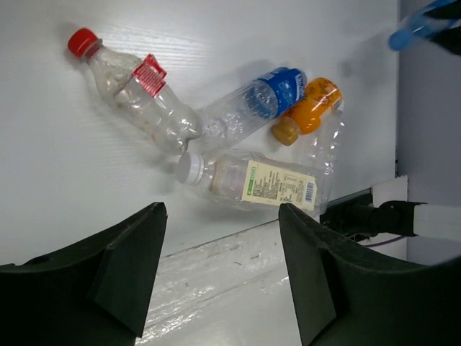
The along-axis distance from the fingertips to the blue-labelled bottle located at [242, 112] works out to 9.9 inches.
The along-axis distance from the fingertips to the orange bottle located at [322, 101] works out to 11.4 inches.
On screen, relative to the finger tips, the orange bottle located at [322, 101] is higher.
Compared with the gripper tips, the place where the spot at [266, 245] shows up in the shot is lower.
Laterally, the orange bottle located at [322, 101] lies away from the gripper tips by 5.9 inches to the right.
